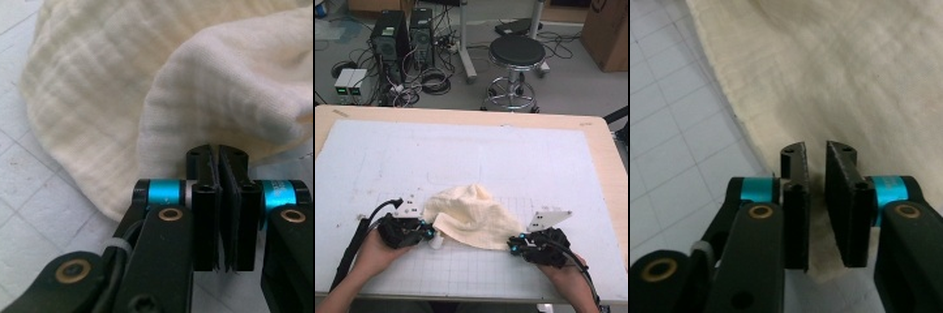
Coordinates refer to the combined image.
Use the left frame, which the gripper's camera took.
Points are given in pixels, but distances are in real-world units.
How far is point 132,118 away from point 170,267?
2.42 inches

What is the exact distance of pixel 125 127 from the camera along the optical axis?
104mm

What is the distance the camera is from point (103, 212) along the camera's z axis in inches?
3.89

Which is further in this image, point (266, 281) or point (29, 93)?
point (29, 93)

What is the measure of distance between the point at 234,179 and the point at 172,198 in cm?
1.9

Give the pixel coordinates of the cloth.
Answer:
(203, 98)

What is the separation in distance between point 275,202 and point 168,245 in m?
0.035

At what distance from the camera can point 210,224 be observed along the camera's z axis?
7.7 cm

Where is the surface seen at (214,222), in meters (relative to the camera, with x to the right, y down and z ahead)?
(0.016, 0.018, 0.077)

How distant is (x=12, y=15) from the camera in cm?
16.4

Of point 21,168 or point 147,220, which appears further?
point 21,168

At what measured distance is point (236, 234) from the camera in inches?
2.99

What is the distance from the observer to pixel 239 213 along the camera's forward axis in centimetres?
7.4

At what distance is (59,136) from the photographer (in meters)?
0.102

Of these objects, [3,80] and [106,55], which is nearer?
[106,55]

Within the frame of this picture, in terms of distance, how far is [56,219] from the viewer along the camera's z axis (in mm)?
111

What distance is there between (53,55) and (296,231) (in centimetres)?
9.6

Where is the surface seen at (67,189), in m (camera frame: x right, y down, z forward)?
(-0.035, 0.013, 0.116)
